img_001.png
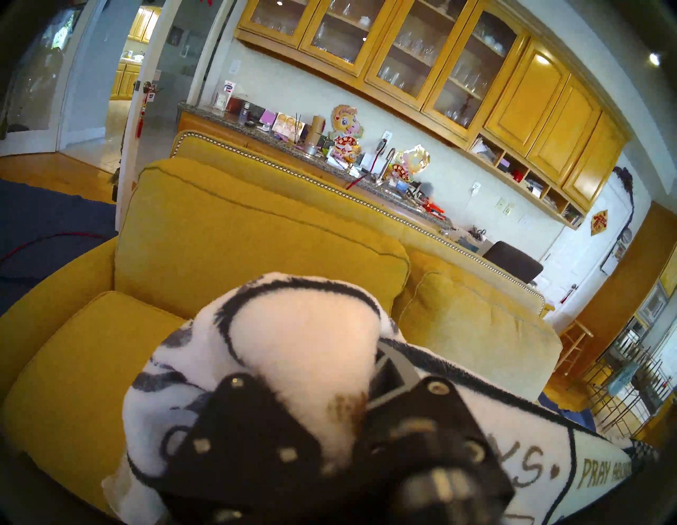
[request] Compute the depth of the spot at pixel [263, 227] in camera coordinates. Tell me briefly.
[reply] Looks like 20.3 inches.
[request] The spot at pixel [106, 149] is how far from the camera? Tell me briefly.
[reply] Its depth is about 92.0 inches.
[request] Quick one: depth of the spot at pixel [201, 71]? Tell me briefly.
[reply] The spot at pixel [201, 71] sits about 63.0 inches away.
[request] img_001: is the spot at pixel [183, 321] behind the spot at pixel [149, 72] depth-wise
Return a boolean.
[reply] false
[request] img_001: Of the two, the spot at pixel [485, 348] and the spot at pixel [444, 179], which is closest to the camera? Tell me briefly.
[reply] The spot at pixel [485, 348], it seems.
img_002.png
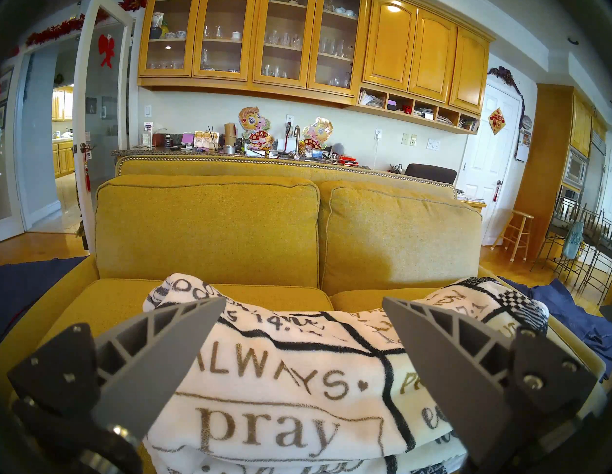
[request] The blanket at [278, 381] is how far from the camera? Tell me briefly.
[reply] Depth: 7.7 inches.
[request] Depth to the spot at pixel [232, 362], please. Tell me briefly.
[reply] Around 7.6 inches.
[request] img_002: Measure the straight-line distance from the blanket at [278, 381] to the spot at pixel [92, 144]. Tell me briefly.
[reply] Just about 85.4 inches.
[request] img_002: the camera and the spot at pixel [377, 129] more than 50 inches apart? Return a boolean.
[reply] true
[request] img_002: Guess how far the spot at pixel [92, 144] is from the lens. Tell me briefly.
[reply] Looks like 57.4 inches.
